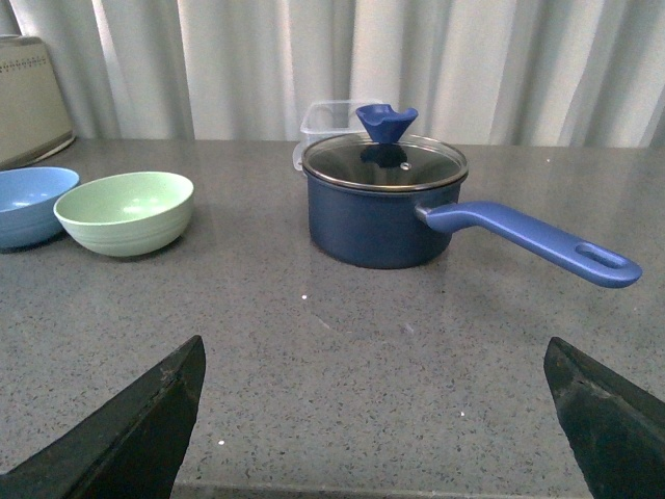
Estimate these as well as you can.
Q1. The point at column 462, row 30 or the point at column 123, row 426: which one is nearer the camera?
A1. point at column 123, row 426

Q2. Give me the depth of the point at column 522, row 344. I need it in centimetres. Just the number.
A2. 32.6

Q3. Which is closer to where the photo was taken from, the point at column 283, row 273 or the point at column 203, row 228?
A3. point at column 283, row 273

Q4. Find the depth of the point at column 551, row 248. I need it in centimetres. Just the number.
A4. 26.7

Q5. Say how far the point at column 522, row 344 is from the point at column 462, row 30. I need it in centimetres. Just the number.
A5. 59.0

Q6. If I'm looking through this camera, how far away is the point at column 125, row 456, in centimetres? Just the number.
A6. 6.8

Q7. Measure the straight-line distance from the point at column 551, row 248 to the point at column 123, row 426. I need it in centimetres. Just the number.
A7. 26.8

